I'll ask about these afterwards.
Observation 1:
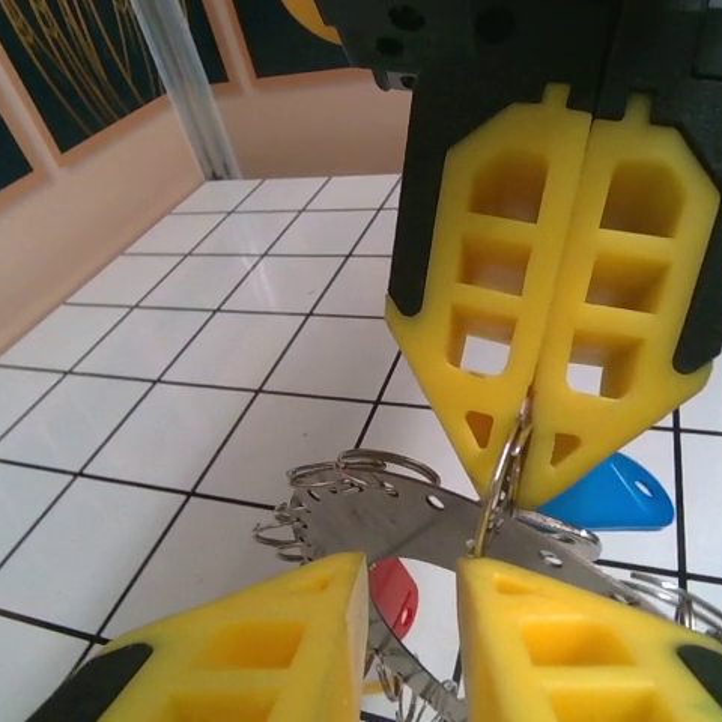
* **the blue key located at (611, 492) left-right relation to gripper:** right
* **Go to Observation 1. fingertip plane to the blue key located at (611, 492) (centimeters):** 3
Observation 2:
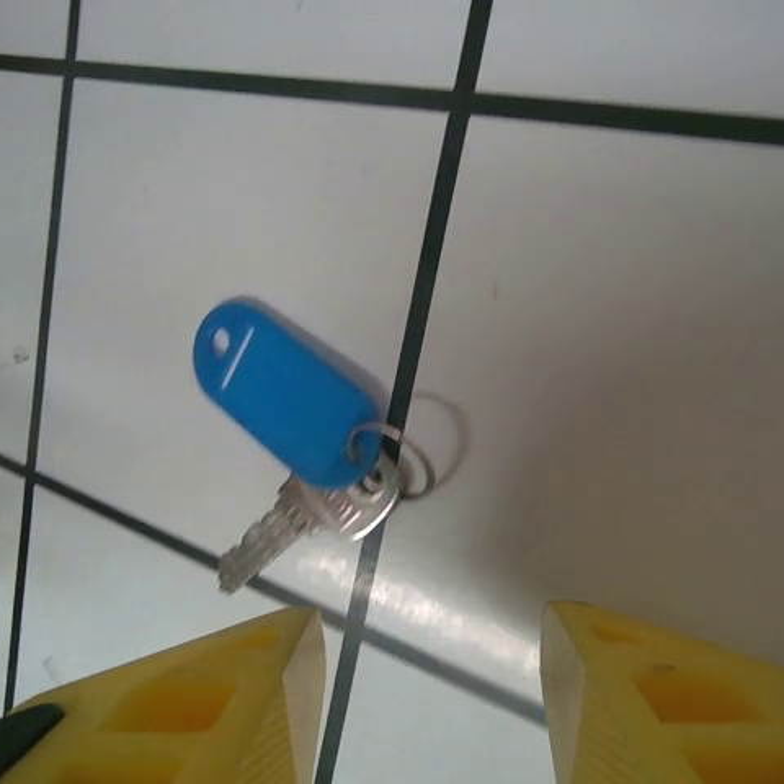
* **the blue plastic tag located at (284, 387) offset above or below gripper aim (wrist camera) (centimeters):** 2 up
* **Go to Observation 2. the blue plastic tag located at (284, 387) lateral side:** left
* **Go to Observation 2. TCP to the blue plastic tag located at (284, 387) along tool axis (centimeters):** 5
